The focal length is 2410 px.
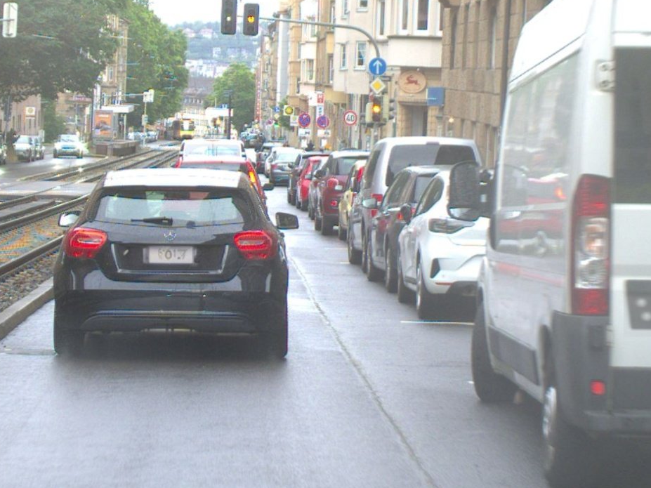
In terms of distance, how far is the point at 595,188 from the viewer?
1039 cm

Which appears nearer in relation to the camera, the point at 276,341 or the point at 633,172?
the point at 633,172

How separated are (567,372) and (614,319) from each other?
4.26ft

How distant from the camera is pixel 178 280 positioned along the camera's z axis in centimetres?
1709

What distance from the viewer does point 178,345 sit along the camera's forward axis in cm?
1734

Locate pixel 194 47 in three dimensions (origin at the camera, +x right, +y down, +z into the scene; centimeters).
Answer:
(-93, -140, 1717)

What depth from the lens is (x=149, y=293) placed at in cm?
1727

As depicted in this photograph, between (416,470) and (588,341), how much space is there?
2.09 m

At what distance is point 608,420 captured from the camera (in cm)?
1031

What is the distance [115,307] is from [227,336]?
32.6 inches

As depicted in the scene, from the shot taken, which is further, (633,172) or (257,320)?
(257,320)

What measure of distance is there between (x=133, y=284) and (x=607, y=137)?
737cm

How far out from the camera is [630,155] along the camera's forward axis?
34.2 ft

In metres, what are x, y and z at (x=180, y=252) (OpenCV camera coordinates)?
(-1.04, 0.06, 17.23)

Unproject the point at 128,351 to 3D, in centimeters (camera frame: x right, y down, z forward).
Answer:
(-144, 78, 1752)

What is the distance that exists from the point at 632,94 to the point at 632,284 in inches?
31.9

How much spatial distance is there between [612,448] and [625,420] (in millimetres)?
161

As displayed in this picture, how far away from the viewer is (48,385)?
54.5ft

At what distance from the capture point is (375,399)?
15986 millimetres

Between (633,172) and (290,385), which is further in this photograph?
(290,385)

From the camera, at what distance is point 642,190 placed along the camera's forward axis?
34.2 ft
